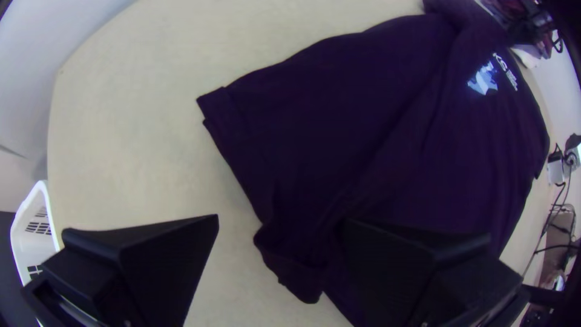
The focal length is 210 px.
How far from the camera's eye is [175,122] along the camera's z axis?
0.174m

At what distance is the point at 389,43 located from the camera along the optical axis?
0.159 metres

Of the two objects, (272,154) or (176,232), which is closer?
(176,232)

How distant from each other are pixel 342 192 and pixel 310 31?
0.168m

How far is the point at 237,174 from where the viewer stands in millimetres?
146

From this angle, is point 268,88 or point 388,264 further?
point 268,88

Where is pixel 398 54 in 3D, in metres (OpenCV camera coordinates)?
(0.119, -0.109, 0.155)

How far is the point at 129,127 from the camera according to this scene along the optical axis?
0.579 feet

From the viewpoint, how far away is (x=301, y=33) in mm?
185

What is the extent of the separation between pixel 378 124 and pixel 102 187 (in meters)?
0.274

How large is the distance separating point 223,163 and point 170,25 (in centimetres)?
20.7

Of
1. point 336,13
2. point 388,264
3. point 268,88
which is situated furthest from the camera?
point 336,13

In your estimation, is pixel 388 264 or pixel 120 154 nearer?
pixel 388 264

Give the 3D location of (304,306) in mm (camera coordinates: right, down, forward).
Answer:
(23, 115, 145)

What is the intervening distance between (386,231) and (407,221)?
9.8cm

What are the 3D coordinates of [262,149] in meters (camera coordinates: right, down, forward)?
(-0.009, -0.013, 0.149)

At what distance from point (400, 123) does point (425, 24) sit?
0.570ft

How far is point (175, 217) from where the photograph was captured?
0.161 metres

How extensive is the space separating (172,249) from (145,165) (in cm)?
13.9

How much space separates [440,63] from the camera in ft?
0.519

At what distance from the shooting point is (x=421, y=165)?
0.145 meters

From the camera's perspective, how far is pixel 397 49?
15.7 cm

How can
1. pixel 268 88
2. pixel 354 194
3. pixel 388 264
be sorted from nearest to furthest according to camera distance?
pixel 388 264 → pixel 354 194 → pixel 268 88
